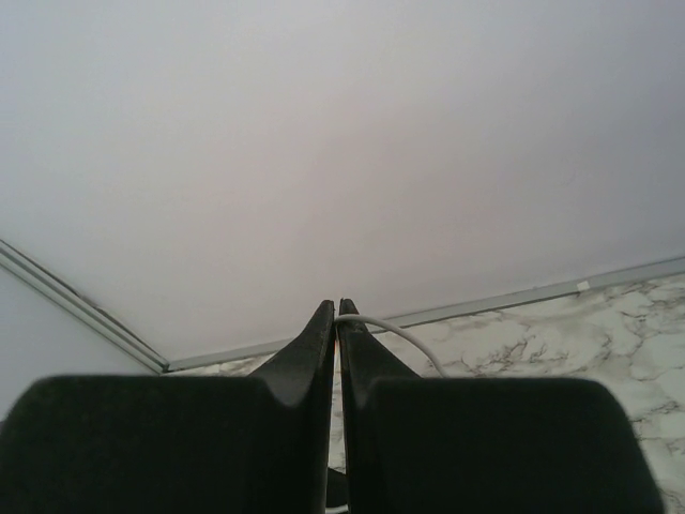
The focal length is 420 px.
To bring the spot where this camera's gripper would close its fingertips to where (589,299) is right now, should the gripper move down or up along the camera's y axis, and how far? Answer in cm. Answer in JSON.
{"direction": "down", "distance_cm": 4.0}

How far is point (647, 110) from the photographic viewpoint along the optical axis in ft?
1.513

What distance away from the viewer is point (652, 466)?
43.9 centimetres

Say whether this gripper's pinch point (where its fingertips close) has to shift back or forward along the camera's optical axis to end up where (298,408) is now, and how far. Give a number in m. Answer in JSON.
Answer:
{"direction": "back", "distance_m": 0.107}

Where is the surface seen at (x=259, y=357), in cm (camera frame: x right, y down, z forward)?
(-17.3, 19.9, 85.5)

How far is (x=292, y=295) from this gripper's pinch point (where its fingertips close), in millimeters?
630

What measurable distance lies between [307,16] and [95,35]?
251 mm

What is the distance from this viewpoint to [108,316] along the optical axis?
2.961 feet

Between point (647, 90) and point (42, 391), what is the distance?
22.60 inches

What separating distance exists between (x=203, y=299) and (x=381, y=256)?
1.220 ft

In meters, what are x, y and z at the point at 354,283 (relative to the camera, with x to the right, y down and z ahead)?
(0.017, 0.042, 0.727)

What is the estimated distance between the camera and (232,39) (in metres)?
0.461

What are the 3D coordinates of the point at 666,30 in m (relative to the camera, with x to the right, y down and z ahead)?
(0.313, -0.222, 0.406)

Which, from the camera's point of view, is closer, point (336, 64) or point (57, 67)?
point (336, 64)

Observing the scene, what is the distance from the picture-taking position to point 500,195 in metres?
0.565

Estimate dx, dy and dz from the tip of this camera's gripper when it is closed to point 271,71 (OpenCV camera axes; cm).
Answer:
(-7.9, -23.4, 33.3)

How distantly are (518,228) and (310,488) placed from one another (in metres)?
0.595

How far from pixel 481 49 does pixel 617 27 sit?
0.420 feet

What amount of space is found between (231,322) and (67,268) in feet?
1.076

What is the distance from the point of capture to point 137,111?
542mm

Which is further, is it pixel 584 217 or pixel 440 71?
pixel 584 217

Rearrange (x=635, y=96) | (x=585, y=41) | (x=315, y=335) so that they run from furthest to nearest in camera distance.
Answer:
(x=635, y=96) > (x=585, y=41) > (x=315, y=335)

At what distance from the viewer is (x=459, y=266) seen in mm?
667

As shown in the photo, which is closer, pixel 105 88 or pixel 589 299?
pixel 105 88

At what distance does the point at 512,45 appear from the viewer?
0.432m

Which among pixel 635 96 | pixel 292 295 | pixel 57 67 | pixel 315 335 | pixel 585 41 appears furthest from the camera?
pixel 292 295

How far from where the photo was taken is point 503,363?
1.948ft
